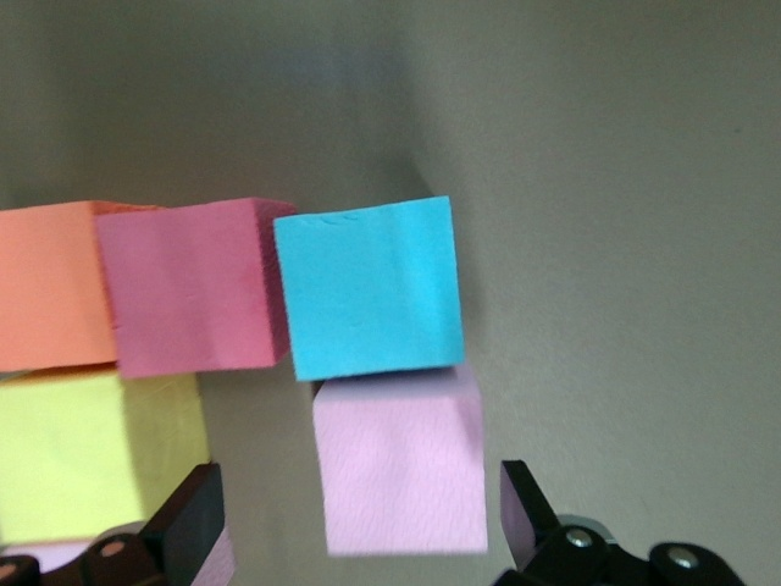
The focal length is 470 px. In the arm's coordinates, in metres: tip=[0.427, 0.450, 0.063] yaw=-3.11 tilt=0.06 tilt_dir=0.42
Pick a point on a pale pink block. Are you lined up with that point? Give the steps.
Pale pink block: at (399, 436)
Spot straight below the gripper: (362, 466)
Gap right in the picture ≈ 0.013 m
Gap up in the picture ≈ 0.012 m
Picture right, in the arm's axes = (cos(yaw), sin(yaw)) = (cos(-3.11), sin(-3.11)) = (-1.000, -0.032)
Picture up, in the arm's axes = (-sin(yaw), cos(yaw)) = (0.032, -1.000)
Move = gap right * picture right + gap up * picture up = 0.013 * (-1.000, -0.032) + 0.012 * (0.032, -1.000) = (-0.013, -0.012) m
Goal = tip + move = (0.427, 0.450) + (-0.013, -0.012) = (0.414, 0.438) m
Distance to move = sqrt((-0.013)^2 + (-0.012)^2) = 0.018 m
Lined up (within 0.02 m)? 0.018 < 0.02, so yes
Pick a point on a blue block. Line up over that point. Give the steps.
Blue block: at (370, 280)
Spot straight below the gripper: (362, 466)
Gap right in the picture ≈ 0.004 m
Gap up in the picture ≈ 0.064 m
Picture right, in the arm's axes = (cos(yaw), sin(yaw)) = (cos(-3.11), sin(-3.11)) = (-1.000, -0.032)
Picture up, in the arm's axes = (-sin(yaw), cos(yaw)) = (0.032, -1.000)
Move = gap right * picture right + gap up * picture up = 0.004 * (-1.000, -0.032) + 0.064 * (0.032, -1.000) = (-0.002, -0.064) m
Goal = tip + move = (0.427, 0.450) + (-0.002, -0.064) = (0.425, 0.386) m
Distance to move = sqrt((-0.002)^2 + (-0.064)^2) = 0.064 m
Lined up to begin with (within 0.02 m)? 0.064 >= 0.02, so no
